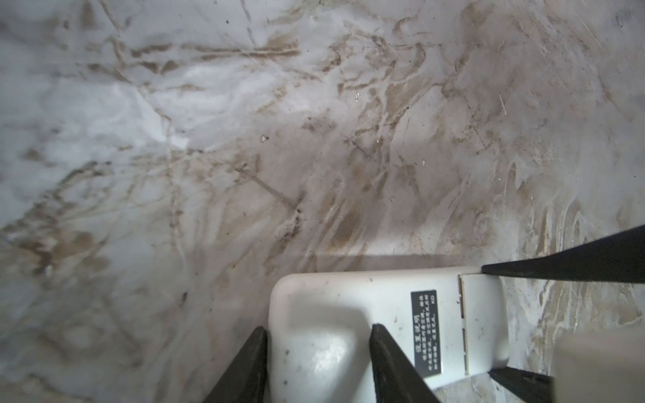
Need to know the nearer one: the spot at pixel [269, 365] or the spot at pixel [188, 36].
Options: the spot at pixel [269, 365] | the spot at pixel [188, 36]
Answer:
the spot at pixel [269, 365]
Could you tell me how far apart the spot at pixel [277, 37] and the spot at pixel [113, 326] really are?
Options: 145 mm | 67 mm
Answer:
145 mm
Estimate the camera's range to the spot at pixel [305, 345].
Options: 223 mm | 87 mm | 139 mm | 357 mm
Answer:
87 mm
